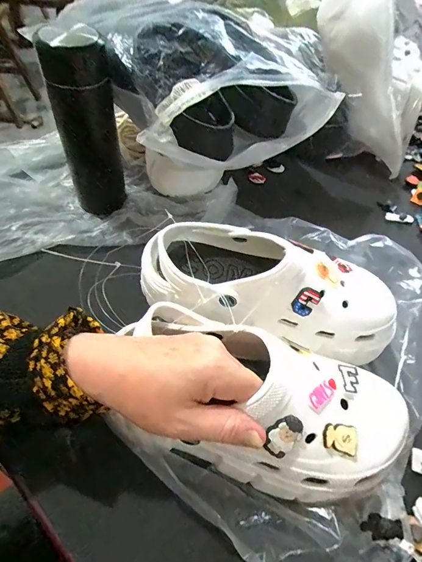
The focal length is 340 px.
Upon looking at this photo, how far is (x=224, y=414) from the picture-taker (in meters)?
0.215

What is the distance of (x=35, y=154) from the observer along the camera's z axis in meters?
0.481

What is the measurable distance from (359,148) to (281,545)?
566 mm

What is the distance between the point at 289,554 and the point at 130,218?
0.369m

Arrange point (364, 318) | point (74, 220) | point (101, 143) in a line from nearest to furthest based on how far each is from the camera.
point (364, 318)
point (101, 143)
point (74, 220)

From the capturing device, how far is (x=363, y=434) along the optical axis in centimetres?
24.9

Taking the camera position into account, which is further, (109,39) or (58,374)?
(109,39)

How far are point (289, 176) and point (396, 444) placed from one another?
41.1cm

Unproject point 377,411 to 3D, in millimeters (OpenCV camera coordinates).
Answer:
(125, 97, 257)

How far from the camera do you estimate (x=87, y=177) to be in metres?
0.434

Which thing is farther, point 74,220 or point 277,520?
point 74,220

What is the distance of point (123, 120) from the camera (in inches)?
21.45

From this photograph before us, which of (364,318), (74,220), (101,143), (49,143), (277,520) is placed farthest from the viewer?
(49,143)

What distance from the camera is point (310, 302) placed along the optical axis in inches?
11.56

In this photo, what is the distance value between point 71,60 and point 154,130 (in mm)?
109

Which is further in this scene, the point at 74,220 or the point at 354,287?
the point at 74,220

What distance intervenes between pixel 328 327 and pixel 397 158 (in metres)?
0.371

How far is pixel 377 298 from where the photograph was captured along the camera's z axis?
322mm

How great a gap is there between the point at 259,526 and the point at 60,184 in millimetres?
459

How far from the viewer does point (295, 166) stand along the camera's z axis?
1.812ft

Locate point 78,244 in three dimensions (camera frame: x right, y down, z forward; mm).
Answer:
(-163, -45, 423)

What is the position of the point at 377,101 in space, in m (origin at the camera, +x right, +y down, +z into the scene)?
(0.238, -0.256, 0.491)

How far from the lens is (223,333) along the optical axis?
276 mm
